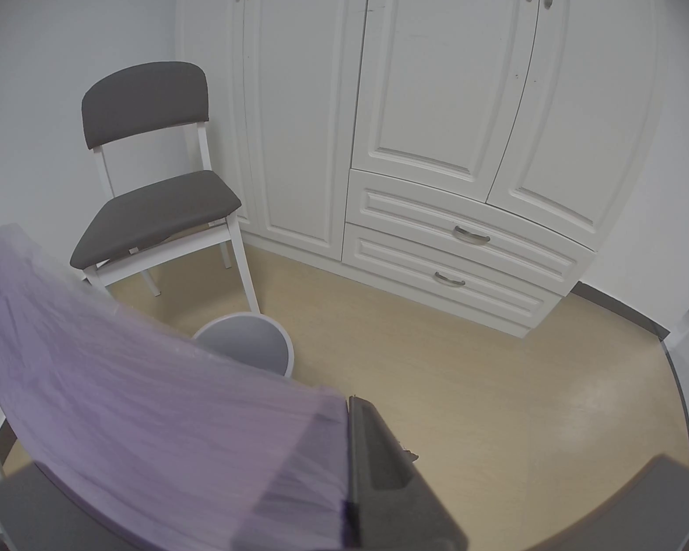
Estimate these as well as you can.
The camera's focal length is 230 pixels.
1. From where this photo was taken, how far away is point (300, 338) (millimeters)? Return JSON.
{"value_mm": 708}
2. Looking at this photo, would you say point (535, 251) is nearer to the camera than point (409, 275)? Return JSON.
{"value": true}
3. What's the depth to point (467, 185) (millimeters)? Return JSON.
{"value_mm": 547}
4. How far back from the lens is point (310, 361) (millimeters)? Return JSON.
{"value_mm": 650}
